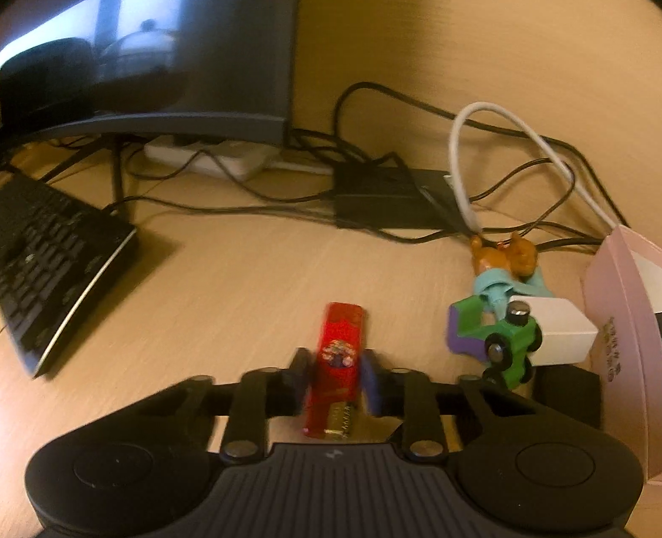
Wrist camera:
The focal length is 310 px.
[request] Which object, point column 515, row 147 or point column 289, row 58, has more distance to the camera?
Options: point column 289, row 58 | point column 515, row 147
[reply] point column 515, row 147
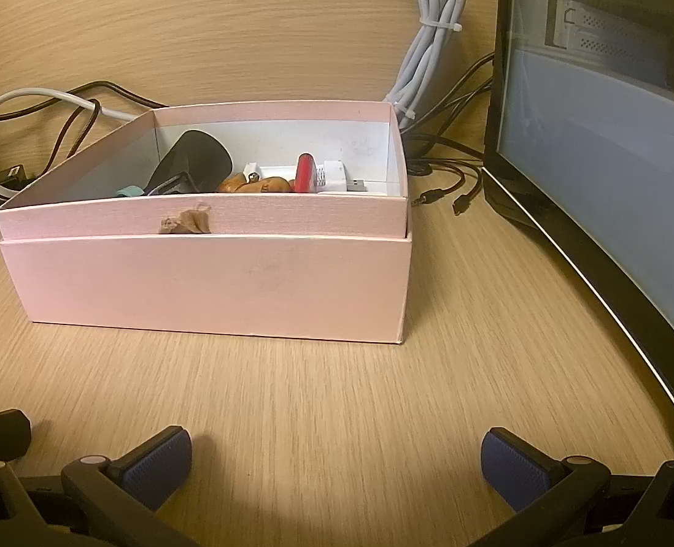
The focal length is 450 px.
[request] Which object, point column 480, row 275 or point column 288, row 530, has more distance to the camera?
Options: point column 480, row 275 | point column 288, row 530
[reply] point column 480, row 275
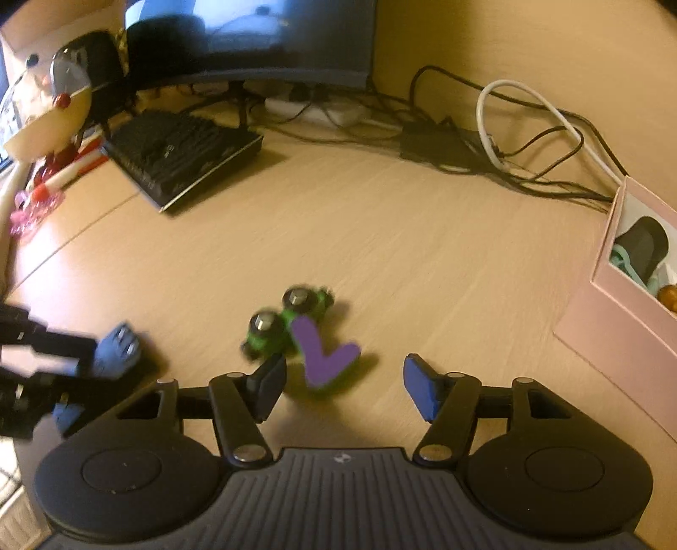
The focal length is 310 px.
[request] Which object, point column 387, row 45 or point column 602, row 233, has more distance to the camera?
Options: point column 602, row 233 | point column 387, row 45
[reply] point column 387, row 45
